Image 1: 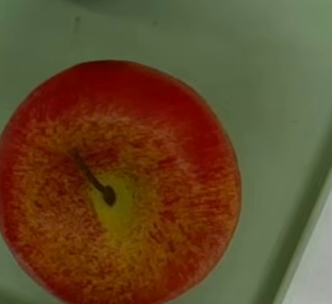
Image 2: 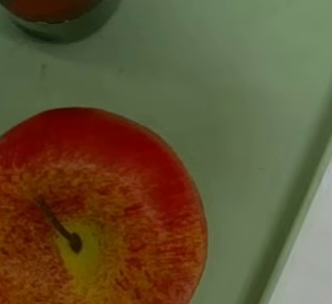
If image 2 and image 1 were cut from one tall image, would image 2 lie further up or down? Up.
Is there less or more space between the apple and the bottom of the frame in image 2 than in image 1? Less.
